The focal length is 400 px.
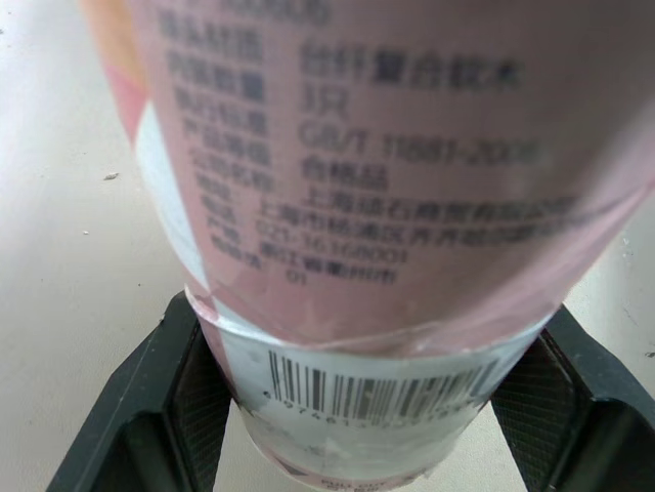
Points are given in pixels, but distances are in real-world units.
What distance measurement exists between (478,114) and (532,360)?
4.7 centimetres

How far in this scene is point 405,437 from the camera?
61 mm

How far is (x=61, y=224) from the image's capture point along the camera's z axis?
0.120 metres

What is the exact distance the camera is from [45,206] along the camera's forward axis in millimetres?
122

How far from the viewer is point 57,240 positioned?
0.387 ft

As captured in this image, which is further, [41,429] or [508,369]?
[41,429]

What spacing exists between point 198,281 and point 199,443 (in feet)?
0.094

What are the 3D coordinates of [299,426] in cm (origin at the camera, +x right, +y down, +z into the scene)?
(-0.5, 2.8, 6.2)

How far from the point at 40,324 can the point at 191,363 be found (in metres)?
0.075

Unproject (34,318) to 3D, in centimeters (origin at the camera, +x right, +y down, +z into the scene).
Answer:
(-8.1, 2.1, 11.0)

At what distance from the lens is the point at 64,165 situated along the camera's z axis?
0.417ft

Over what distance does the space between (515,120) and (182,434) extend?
6.0 centimetres

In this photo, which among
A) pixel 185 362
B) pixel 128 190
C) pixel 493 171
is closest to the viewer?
pixel 493 171

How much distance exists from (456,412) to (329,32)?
0.056 m

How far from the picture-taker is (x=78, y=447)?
55 millimetres

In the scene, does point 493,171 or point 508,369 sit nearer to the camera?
point 493,171

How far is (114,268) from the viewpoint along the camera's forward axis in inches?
4.54

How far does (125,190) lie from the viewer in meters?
0.124

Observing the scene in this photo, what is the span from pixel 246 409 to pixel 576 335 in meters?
0.056

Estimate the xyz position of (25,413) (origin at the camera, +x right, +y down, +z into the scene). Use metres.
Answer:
(-0.077, 0.043, 0.101)

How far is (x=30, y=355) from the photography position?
0.106 m

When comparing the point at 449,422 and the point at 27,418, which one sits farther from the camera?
the point at 27,418

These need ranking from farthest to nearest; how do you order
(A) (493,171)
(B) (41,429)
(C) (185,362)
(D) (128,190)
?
(D) (128,190), (B) (41,429), (C) (185,362), (A) (493,171)
